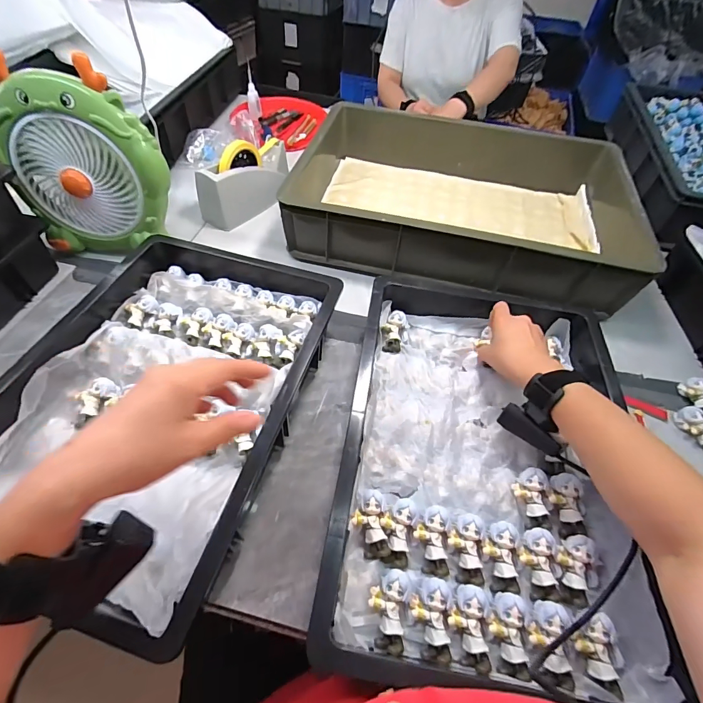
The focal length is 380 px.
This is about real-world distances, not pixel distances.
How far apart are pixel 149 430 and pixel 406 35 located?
1.30 m

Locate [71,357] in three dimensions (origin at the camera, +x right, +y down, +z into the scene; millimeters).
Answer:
(-349, 7, 461)

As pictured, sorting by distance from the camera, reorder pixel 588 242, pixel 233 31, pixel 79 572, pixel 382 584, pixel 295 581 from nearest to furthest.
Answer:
1. pixel 79 572
2. pixel 382 584
3. pixel 295 581
4. pixel 588 242
5. pixel 233 31

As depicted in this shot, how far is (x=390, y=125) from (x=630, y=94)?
516 mm

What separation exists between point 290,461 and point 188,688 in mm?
312

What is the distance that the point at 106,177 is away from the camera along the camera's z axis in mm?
590

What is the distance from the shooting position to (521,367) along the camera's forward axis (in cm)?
43.9

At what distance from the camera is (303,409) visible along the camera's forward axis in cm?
51.7

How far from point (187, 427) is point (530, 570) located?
1.201 ft

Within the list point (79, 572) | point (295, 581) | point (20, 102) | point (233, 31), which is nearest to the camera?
point (79, 572)

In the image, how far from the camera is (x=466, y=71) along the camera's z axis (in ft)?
3.43

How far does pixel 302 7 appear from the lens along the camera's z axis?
189.5 centimetres

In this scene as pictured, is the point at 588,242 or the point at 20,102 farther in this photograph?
the point at 588,242

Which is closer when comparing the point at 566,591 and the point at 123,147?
the point at 566,591

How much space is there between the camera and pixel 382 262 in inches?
26.17

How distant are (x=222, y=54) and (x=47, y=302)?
0.80 meters

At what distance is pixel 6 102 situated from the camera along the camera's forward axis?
52.2 cm

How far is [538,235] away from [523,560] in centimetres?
60.8

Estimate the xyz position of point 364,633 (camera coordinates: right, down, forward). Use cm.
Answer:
(1.2, 26.0, 34.5)

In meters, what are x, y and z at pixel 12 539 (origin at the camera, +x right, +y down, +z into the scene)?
(-0.173, 0.096, 0.187)

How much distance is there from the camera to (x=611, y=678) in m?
0.32

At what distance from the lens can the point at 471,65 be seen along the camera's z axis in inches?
40.71

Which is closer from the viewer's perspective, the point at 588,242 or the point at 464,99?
the point at 588,242
